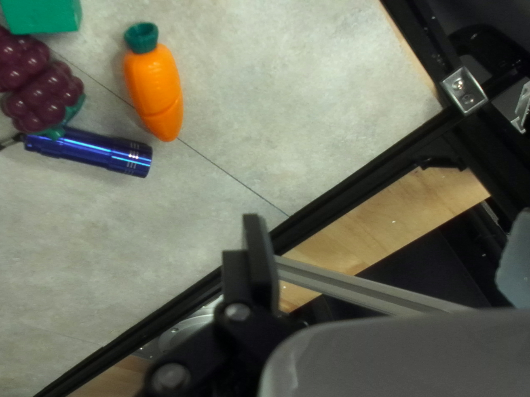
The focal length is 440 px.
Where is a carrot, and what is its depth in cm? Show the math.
Location: (151, 74)
Edge pixels: (138, 23), (168, 141)
Size in the image = sqrt((168 - 138)**2 + (141 - 23)**2) = 122 px
Physical size ~ 7.9 cm
Depth = focal length * physical size / size in the image = 440 * 7.9 / 122 = 28.5 cm
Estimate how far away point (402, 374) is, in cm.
7.1
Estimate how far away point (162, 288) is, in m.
0.482
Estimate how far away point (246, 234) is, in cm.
13.1
